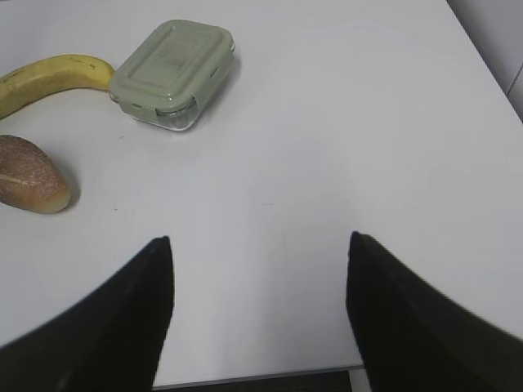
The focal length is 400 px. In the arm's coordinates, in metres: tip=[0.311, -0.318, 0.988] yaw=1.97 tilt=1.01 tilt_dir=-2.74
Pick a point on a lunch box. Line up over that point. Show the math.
Lunch box: pixel (173, 73)
Going straight down, the gripper lands at: (254, 376)
Gap right in the image ≈ -0.085 m
Gap up in the image ≈ 0.289 m
Image right, in the arm's axes = (cos(yaw), sin(yaw)) = (cos(1.97), sin(1.97)) = (-0.389, 0.921)
Image up, in the arm's axes = (-sin(yaw), cos(yaw)) = (-0.921, -0.389)
Move = gap right * image right + gap up * image up = -0.085 * (-0.389, 0.921) + 0.289 * (-0.921, -0.389) = (-0.233, -0.191) m
Goal = tip + move = (0.311, -0.318) + (-0.233, -0.191) = (0.078, -0.509) m
Length of the move = sqrt((-0.233)^2 + (-0.191)^2) = 0.301 m
Lined up before the move (within 0.02 m)? 0.301 >= 0.02, so no
